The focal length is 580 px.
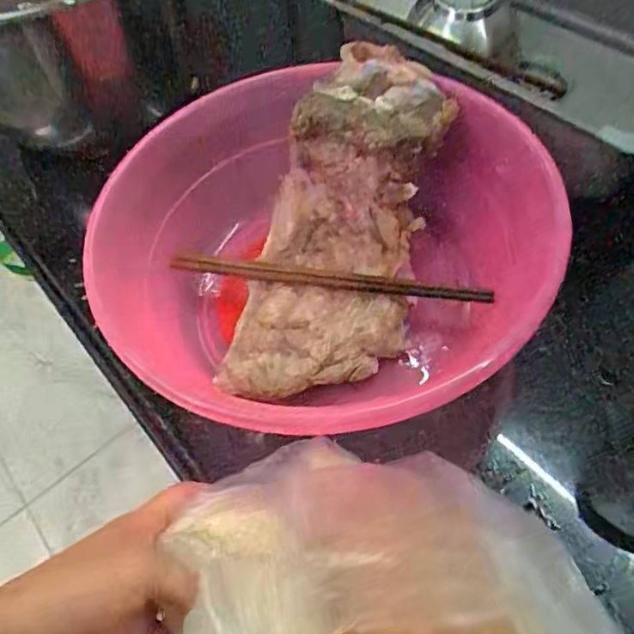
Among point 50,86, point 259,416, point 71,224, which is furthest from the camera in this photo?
point 71,224

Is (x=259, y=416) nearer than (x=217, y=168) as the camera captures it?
Yes

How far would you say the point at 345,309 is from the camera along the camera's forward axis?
428mm

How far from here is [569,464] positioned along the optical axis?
379mm

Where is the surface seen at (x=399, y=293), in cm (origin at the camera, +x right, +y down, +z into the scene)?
(6.1, -1.7, 42.3)

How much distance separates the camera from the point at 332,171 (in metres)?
0.445

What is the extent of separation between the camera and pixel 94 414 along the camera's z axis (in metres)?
1.466

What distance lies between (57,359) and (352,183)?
1.347m

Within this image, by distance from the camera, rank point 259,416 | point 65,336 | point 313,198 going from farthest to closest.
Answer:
point 65,336 > point 313,198 > point 259,416

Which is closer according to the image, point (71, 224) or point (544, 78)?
point (544, 78)

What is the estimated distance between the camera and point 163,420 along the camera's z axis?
16.70 inches

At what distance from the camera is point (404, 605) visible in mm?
222

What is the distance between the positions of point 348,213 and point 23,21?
293 millimetres

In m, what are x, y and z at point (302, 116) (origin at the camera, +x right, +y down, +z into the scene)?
(-0.010, -0.143, 0.412)

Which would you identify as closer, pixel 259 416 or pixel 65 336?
pixel 259 416

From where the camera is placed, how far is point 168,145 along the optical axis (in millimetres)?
461

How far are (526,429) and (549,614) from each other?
0.195 m

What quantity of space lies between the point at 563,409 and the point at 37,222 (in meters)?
0.662

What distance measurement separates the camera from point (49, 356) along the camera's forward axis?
1.566 meters

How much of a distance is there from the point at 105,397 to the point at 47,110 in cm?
102.2

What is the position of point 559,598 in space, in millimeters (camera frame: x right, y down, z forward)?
(89, 103, 212)

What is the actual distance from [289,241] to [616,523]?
0.301m

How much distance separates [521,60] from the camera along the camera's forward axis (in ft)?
1.916
